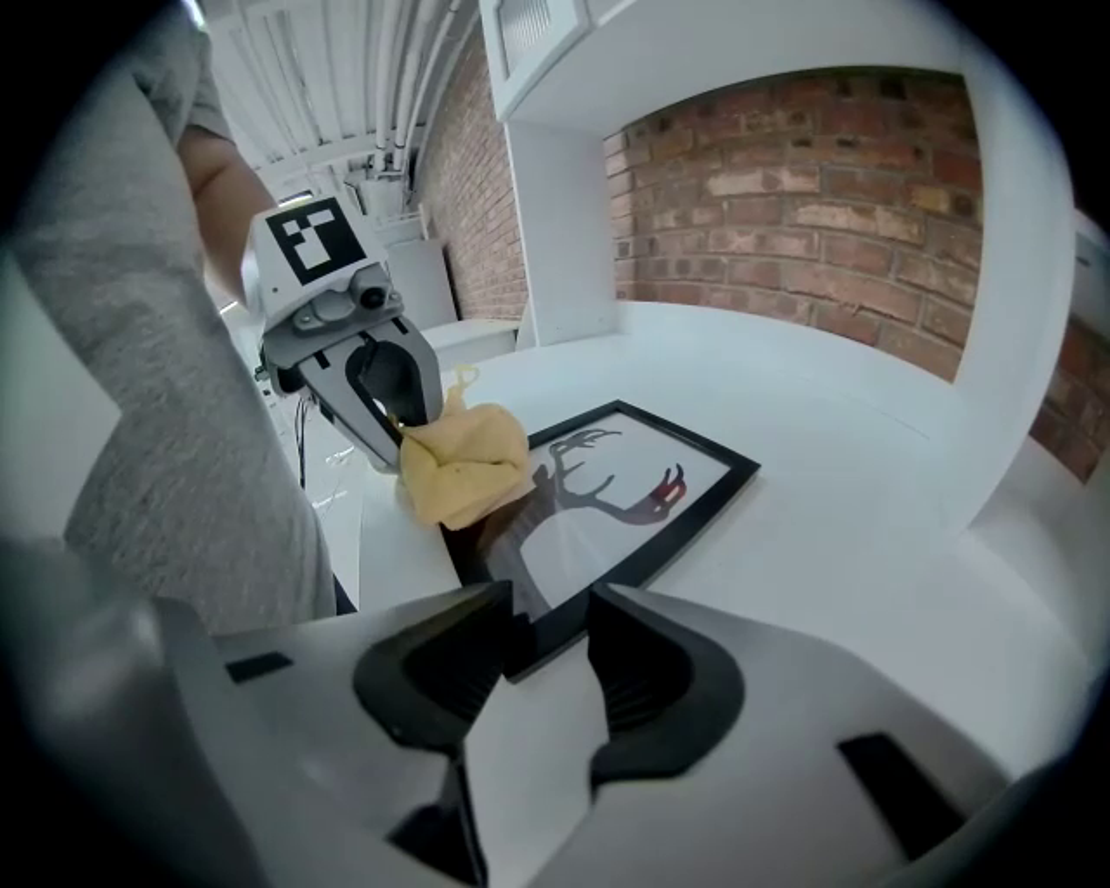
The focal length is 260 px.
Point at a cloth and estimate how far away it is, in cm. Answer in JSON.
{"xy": [465, 460], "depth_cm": 16.2}
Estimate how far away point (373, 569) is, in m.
0.146
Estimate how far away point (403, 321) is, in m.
0.175
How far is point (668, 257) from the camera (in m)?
0.506
